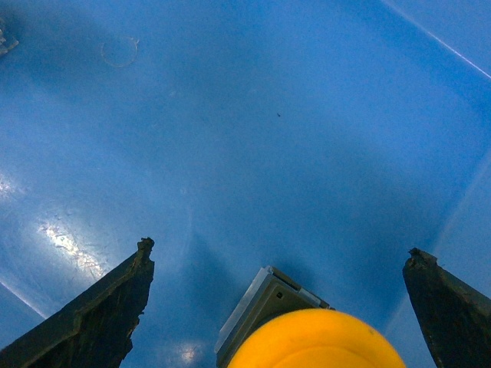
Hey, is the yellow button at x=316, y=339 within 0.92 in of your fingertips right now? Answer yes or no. no
